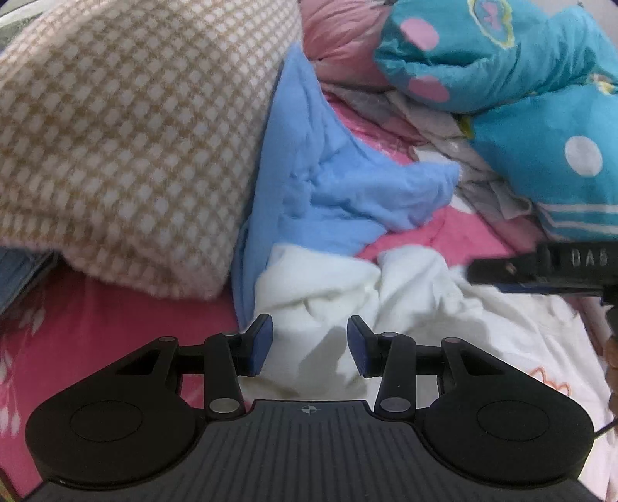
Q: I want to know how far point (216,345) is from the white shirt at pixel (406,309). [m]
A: 0.166
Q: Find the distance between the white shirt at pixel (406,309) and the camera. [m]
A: 0.220
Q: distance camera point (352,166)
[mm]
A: 296
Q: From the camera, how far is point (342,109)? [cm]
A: 45.3
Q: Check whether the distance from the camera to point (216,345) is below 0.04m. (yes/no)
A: no
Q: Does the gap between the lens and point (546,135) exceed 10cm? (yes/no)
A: yes
